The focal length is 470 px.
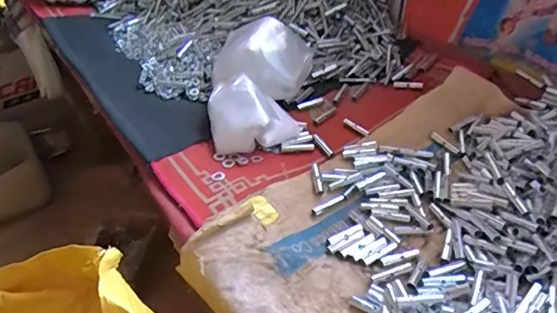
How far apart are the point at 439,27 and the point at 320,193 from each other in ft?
1.27

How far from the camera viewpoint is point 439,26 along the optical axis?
2.494ft

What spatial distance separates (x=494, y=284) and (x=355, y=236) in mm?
139

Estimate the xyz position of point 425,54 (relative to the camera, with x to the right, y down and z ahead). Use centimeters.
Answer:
(23.7, -16.5, 76.2)

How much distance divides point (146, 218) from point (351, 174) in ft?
2.04

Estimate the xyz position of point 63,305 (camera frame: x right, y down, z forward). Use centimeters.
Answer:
(-23.3, 16.1, 51.3)

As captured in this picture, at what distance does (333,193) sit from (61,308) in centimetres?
32.8

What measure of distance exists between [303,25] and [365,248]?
41.8cm

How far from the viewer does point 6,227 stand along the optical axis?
113.6cm

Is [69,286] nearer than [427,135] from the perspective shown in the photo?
Yes

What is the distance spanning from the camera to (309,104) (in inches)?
26.81

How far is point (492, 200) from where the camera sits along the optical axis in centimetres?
51.9

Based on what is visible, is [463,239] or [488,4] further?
[488,4]

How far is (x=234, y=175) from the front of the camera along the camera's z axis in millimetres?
569

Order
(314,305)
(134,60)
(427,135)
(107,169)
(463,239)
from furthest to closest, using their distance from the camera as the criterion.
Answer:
(107,169) → (134,60) → (427,135) → (463,239) → (314,305)

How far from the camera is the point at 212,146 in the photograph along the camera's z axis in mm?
601

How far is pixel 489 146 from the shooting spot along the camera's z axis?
0.58 m

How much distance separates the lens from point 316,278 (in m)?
0.47

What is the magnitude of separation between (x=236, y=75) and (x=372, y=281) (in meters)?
0.33

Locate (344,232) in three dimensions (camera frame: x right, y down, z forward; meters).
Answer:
(0.071, 0.082, 0.510)

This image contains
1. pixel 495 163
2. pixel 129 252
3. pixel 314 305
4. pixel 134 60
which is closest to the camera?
pixel 314 305

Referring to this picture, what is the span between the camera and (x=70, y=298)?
51.1 centimetres

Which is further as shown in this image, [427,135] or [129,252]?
[129,252]
